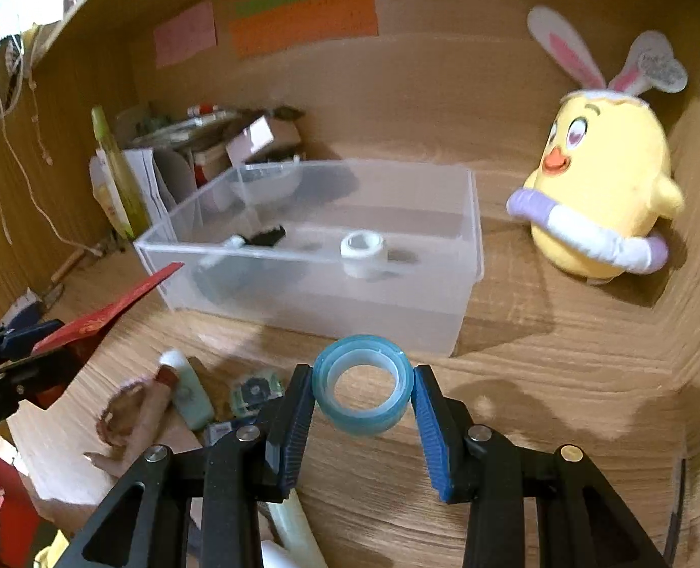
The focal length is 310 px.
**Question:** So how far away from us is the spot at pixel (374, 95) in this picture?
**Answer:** around 32.8cm

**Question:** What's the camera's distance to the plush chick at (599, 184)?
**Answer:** around 16.6cm

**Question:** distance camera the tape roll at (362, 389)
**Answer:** around 18.7cm

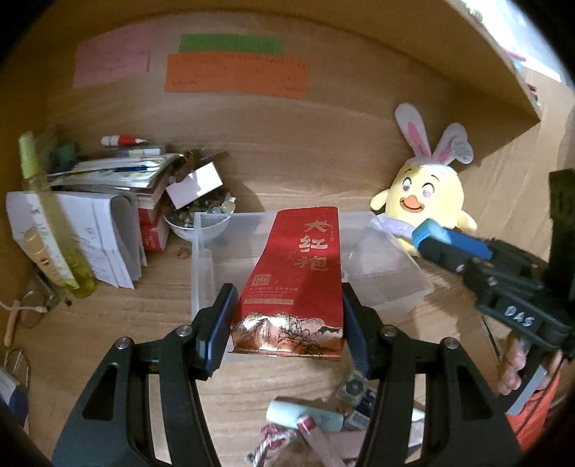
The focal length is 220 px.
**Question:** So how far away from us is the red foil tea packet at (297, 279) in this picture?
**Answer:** around 11.8cm

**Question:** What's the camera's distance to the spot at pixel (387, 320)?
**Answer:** around 24.1cm

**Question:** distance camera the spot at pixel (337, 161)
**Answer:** around 36.9cm

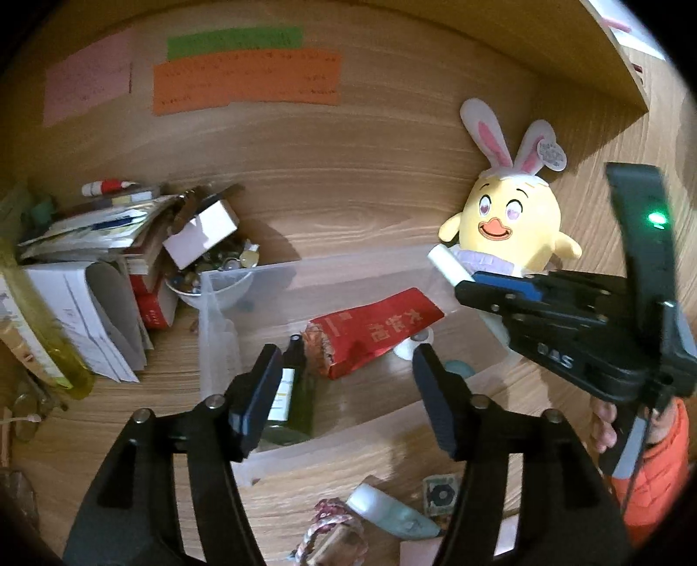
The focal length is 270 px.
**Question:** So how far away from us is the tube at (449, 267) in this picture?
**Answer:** around 19.4cm

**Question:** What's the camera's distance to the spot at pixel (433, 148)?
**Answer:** around 31.8cm

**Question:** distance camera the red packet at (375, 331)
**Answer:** around 24.1cm

